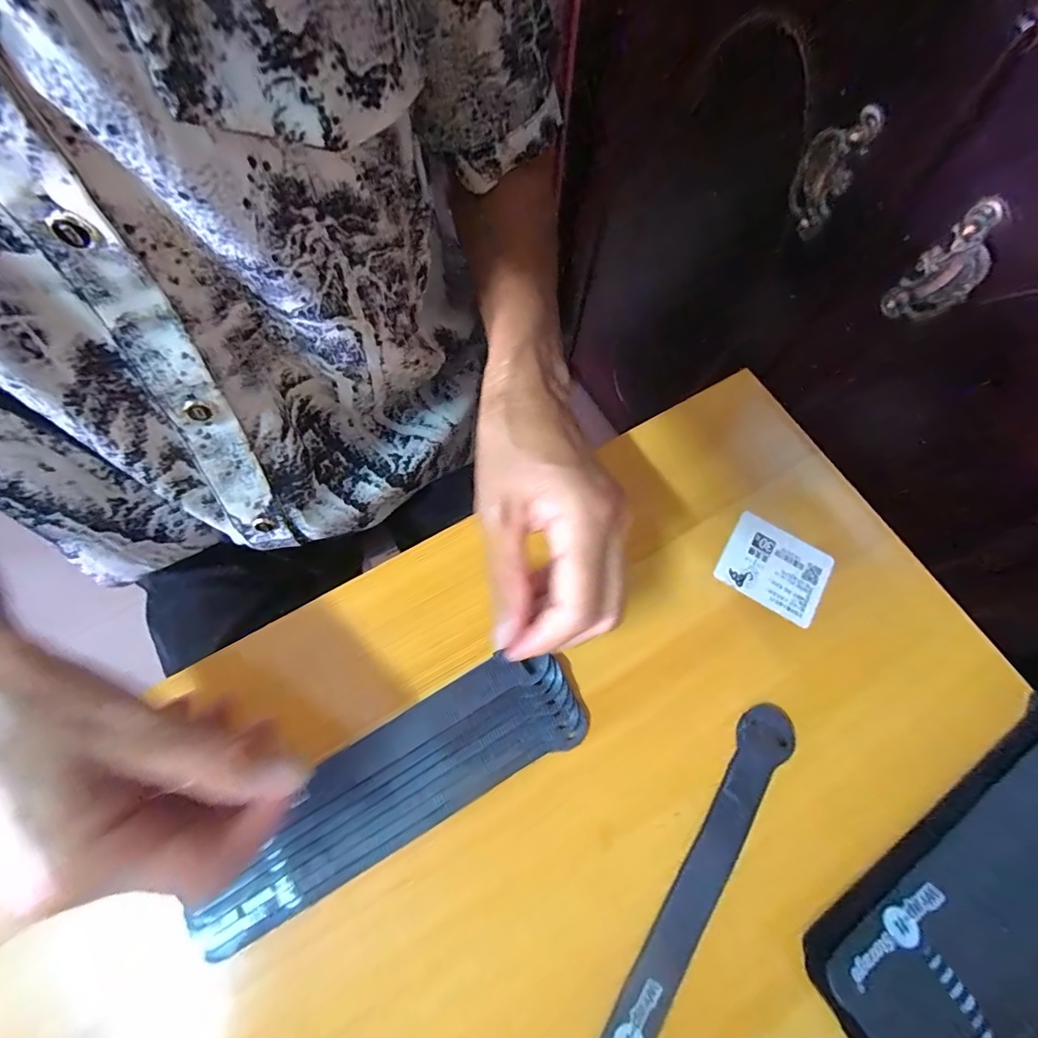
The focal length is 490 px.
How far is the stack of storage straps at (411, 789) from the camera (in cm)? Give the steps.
Edges: (186, 916), (573, 680)
True size ≈ 22.4 cm
Apparent size = √((573 − 186)² + (916 − 680)²) = 453 px
Distance = focal length × true size / apparent size = 490 × 22.4 / 453 = 24.2 cm
